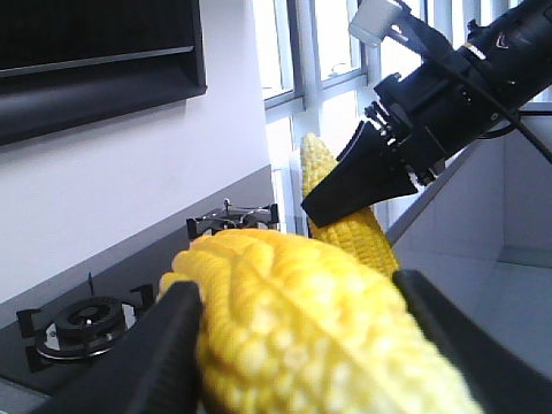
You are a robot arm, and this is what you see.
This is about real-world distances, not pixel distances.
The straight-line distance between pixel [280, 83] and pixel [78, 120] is 1.2m.
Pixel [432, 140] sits 0.4m from the camera.
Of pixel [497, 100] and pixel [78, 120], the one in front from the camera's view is pixel [497, 100].
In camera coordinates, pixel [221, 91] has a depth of 1.5m.
